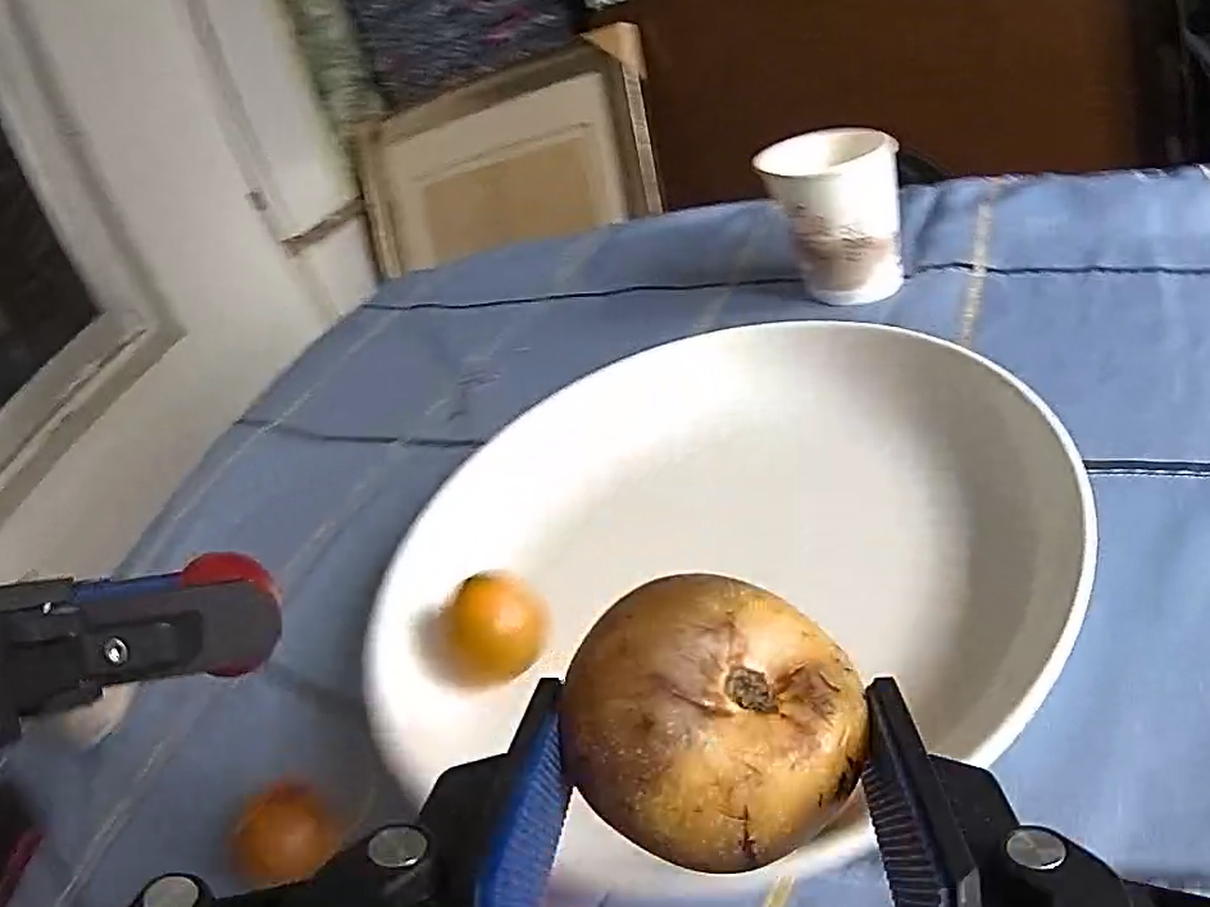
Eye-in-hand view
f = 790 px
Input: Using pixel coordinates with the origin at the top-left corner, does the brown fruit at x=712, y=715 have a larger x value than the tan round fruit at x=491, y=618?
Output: Yes.
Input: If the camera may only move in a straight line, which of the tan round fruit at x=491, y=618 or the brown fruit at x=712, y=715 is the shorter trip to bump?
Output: The brown fruit.
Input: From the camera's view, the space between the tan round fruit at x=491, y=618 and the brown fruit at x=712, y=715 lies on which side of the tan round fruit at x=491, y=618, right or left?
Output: Right.
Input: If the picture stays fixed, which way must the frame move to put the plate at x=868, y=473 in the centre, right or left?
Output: Right.
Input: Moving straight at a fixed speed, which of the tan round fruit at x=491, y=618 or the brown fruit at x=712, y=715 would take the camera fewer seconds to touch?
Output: The brown fruit.
